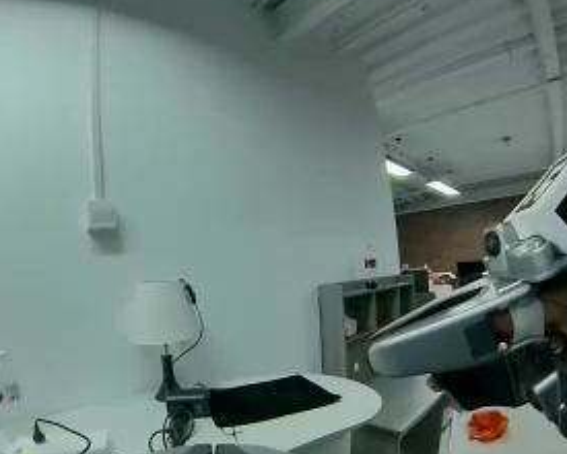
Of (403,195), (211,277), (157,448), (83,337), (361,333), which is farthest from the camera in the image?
(403,195)

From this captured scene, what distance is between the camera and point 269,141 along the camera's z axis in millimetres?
1455

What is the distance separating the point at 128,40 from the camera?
1046mm

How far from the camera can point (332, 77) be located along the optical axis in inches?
79.94

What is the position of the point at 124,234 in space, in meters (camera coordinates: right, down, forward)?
(-0.498, 0.008, 0.905)

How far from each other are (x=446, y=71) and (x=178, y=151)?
2.52m

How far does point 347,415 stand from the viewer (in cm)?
67.4

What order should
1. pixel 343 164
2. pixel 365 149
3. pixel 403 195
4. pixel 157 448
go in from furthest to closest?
1. pixel 403 195
2. pixel 365 149
3. pixel 343 164
4. pixel 157 448

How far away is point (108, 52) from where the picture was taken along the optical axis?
97.8 centimetres

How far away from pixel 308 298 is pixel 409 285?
884 millimetres

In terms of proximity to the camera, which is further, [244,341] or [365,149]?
[365,149]

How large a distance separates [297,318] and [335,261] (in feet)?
1.35

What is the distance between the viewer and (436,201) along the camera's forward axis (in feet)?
18.07

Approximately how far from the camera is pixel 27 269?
0.68 m

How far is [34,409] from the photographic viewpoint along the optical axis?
58.4 cm

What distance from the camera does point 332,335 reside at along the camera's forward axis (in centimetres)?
146.3

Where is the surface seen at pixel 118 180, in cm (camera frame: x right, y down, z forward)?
(-52.0, -16.9, 92.3)

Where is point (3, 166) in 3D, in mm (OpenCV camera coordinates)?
(-772, -219, 675)

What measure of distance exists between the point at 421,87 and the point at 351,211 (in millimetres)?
1762

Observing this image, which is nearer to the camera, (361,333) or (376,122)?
(361,333)

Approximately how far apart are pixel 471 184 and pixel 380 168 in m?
4.31

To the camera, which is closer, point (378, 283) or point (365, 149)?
point (378, 283)

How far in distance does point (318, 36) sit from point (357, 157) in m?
0.86
